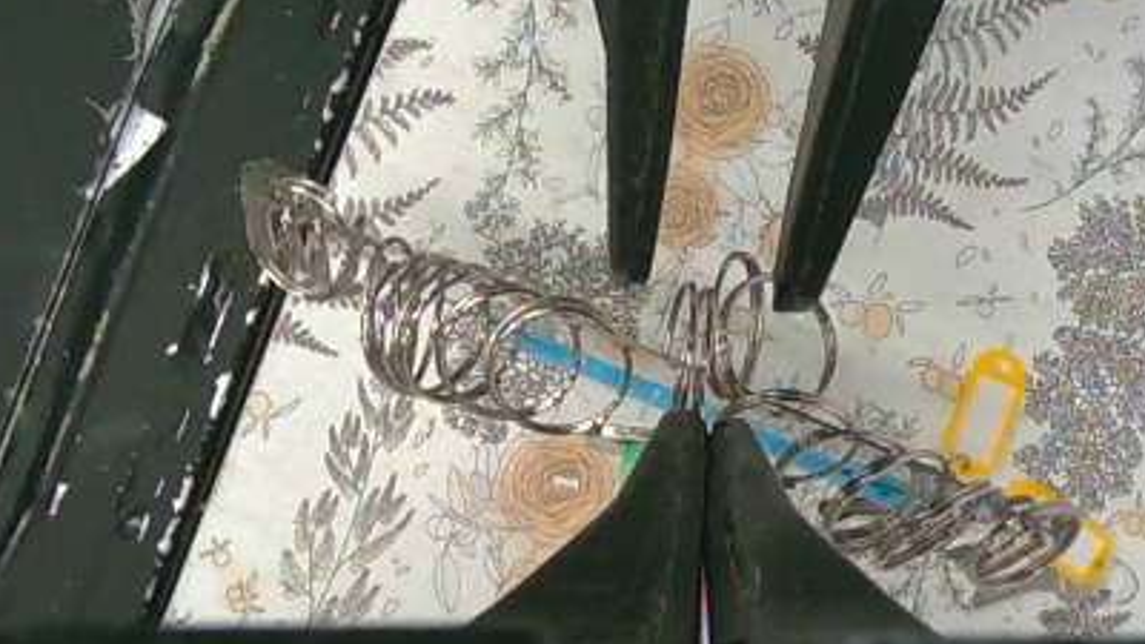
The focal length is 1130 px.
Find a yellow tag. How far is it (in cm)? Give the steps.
Position in the image: (994, 393)
Edge pixels: (964, 478), (1006, 354)
Span in pixels = √((1006 − 964)² + (478 − 354)²) = 131 px
Physical span ≈ 4.9 cm
Depth = focal length × physical span ÷ span in pixels = 1130 × 4.9 ÷ 131 = 42.3 cm
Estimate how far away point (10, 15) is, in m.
0.36
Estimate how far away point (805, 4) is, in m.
0.41
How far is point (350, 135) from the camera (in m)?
0.38
